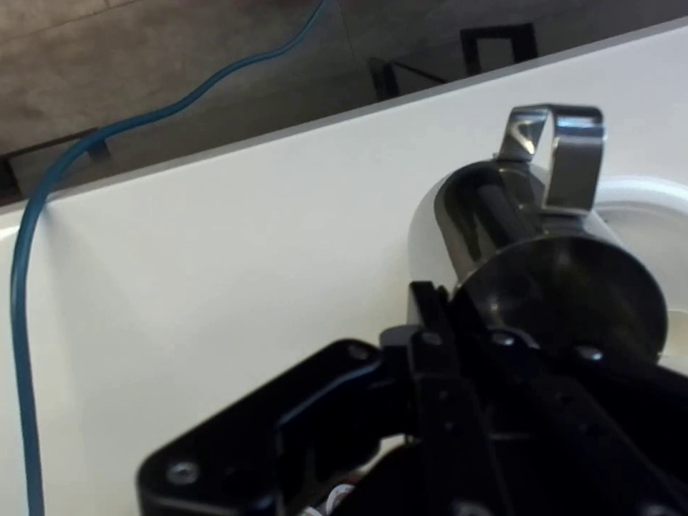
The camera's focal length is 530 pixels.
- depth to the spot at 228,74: 1152 millimetres.
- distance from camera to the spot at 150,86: 1177 millimetres.
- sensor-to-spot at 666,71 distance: 317 millimetres.
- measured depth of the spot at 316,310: 370 millimetres.
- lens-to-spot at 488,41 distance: 468 millimetres.
